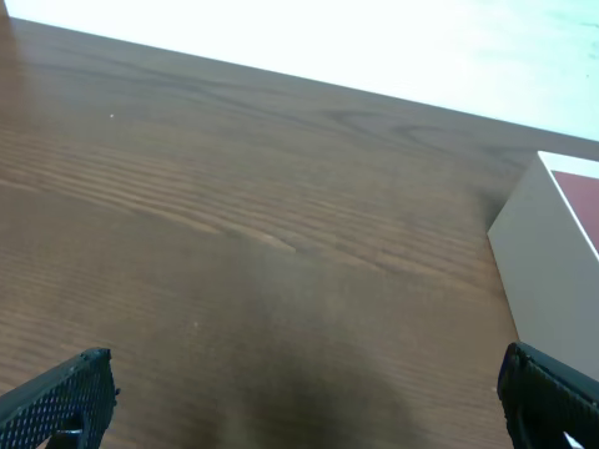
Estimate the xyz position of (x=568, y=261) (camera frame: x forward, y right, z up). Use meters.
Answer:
(0.253, 0.169, -0.023)

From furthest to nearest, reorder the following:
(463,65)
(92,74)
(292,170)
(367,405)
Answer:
(463,65), (92,74), (292,170), (367,405)

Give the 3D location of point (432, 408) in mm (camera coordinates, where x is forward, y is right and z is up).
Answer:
(245, 81, -112)

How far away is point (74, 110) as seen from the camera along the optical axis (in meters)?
0.441

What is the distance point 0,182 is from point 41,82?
0.198m

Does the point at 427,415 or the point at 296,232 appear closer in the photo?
the point at 427,415

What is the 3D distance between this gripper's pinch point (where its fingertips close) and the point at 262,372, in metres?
0.164

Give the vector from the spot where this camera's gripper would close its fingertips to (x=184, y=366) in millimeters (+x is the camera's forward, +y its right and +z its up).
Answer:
(148, -69, -52)

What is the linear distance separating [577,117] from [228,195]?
0.508 metres

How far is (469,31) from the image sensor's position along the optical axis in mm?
518

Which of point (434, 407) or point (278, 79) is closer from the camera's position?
point (434, 407)

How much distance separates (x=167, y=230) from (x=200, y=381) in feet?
0.436

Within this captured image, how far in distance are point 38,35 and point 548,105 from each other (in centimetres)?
72.9

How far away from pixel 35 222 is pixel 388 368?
283mm

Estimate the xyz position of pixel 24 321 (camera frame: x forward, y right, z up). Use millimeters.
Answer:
(250, -172, -60)

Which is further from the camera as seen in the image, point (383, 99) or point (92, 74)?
point (383, 99)

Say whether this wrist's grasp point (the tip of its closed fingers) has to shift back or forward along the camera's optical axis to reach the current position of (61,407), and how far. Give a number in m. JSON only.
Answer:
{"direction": "back", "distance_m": 0.020}

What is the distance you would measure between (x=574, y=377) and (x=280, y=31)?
1.878ft

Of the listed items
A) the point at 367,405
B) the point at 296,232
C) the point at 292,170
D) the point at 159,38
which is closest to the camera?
the point at 367,405

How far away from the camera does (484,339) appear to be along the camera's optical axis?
0.289 meters

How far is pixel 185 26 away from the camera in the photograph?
57.6 cm

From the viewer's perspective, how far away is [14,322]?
0.816 ft

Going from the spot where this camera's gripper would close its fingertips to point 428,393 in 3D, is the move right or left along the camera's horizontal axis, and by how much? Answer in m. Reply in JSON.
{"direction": "right", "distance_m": 0.082}

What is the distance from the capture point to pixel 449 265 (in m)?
0.341

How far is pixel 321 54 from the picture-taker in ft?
1.866

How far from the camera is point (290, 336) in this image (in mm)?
269

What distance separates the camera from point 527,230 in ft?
1.016
